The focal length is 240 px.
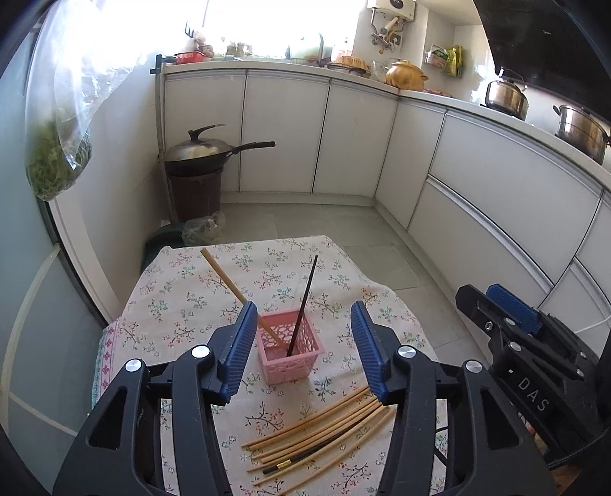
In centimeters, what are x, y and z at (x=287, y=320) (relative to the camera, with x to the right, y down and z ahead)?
(-2.5, 10.1, 32.3)

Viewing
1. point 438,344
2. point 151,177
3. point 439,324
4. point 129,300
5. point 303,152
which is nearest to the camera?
point 129,300

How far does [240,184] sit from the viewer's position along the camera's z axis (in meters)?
1.198

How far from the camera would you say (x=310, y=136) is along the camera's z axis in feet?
3.626

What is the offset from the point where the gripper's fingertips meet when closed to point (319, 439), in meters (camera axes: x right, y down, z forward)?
(0.021, 0.232, 0.120)

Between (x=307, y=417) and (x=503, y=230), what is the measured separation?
77.8 cm

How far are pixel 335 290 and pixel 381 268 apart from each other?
1.951ft

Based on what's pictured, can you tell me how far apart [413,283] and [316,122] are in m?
0.901

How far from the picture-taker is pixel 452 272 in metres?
0.824

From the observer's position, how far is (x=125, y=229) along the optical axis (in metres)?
0.645

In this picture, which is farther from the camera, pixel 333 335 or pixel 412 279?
pixel 412 279

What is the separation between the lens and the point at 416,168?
1008mm

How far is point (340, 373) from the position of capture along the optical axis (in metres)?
0.343

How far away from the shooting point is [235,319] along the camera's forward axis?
0.399 m

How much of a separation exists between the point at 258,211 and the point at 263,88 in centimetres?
65.5

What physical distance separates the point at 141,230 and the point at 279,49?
57.19 inches

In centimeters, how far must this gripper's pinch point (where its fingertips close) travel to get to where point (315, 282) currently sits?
37.0

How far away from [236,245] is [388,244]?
0.859 meters

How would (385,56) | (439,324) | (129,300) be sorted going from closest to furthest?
(129,300) → (439,324) → (385,56)

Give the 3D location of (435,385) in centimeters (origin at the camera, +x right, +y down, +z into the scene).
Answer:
(4.6, 4.8, 6.4)

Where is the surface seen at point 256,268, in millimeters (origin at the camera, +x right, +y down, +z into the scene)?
(-108, 42, 511)

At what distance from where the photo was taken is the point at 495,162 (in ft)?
1.854

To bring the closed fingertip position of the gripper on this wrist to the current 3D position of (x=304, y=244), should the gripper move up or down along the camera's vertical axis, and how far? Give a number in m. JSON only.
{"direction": "up", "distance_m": 0.047}

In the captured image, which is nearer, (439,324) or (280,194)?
(439,324)

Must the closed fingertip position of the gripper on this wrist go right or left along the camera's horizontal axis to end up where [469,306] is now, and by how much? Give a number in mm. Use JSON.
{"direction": "right", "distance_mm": 108}

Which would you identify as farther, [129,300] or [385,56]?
[385,56]

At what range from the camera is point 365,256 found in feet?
3.489
